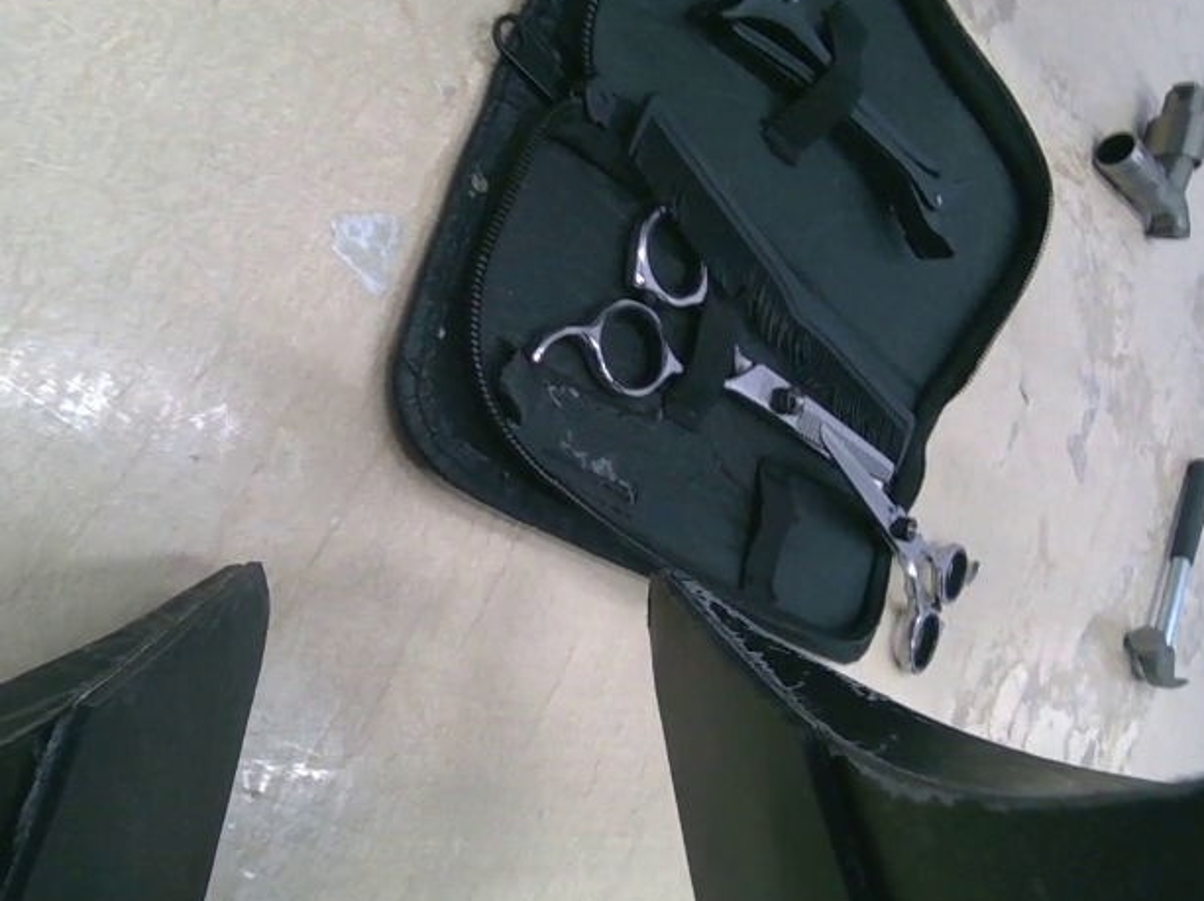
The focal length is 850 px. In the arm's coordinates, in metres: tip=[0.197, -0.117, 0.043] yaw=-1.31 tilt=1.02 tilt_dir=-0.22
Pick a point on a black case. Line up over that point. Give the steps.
Black case: at (662, 479)
Going straight down, the gripper lands at: (354, 565)
Error right in the image ≈ 0.088 m
Error up in the image ≈ 0.018 m
Image right, in the arm's axes = (cos(yaw), sin(yaw)) = (cos(-1.31), sin(-1.31)) = (0.258, -0.966)
Image up, in the arm's axes = (-sin(yaw), cos(yaw)) = (0.966, 0.258)
Move = error right * image right + error up * image up = 0.088 * (0.258, -0.966) + 0.018 * (0.966, 0.258) = (0.040, -0.080) m
New position = tip + move = (0.197, -0.117) + (0.040, -0.080) = (0.237, -0.197) m
Length of the move = sqrt(0.040^2 + (-0.080)^2) = 0.089 m
Lined up to begin with (within 0.02 m)? 0.089 >= 0.02, so no
